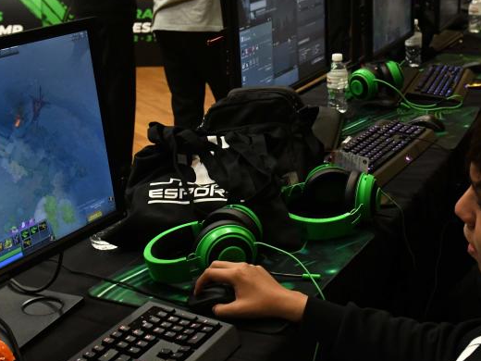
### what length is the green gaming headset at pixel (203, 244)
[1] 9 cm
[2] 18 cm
[2]

